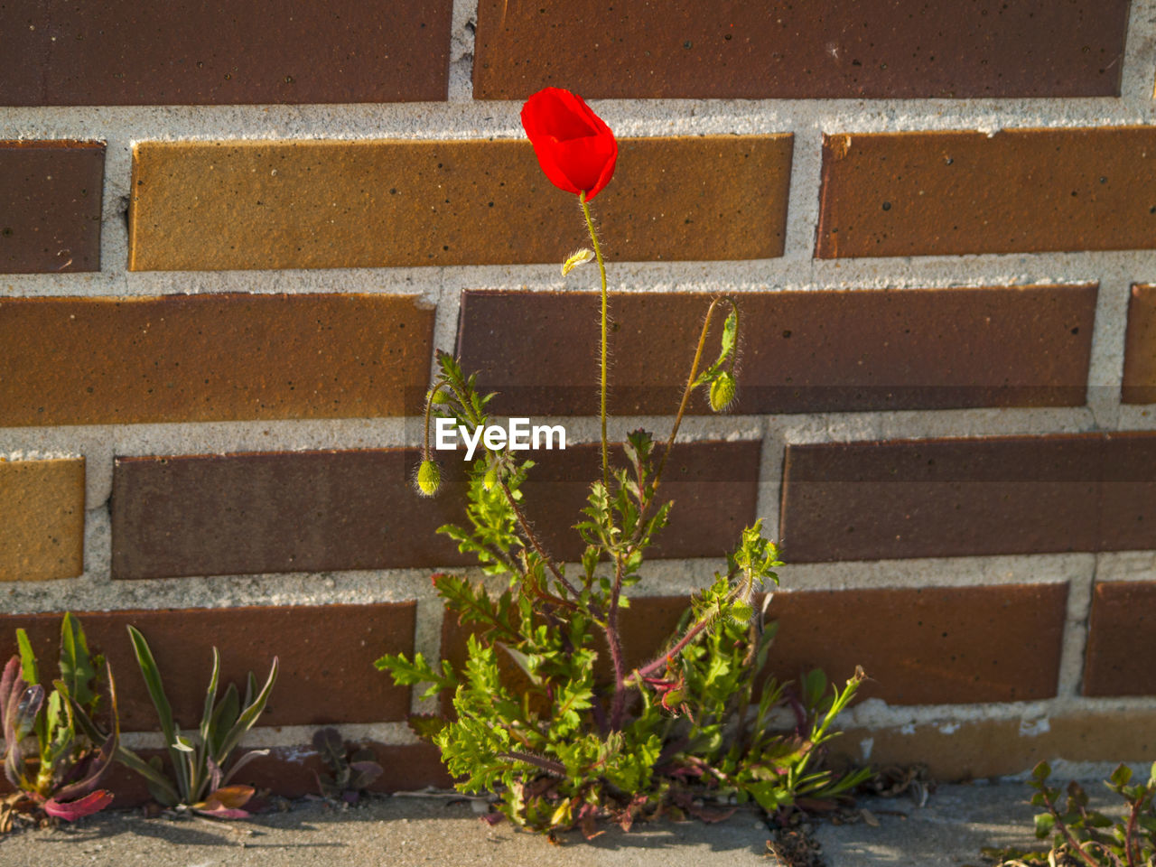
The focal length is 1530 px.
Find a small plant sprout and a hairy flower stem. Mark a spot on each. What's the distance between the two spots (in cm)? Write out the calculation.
Small plant sprout: at (201, 744), depth ~ 58.4 cm
Hairy flower stem: at (603, 332), depth ~ 49.8 cm
Offset in the image plane ~ 21.5 cm
Depth offset = 58.4 - 49.8 = 8.6 cm
Distance = sqrt(offset in the image plane**2 + depth offset**2) = sqrt(21.5**2 + 8.6**2) = 23.2 cm
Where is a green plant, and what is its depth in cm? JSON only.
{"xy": [579, 608], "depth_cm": 55.1}
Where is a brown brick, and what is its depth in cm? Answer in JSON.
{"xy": [444, 205], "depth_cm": 56.0}
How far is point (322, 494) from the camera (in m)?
0.58
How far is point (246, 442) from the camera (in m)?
0.57
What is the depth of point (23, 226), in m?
0.55
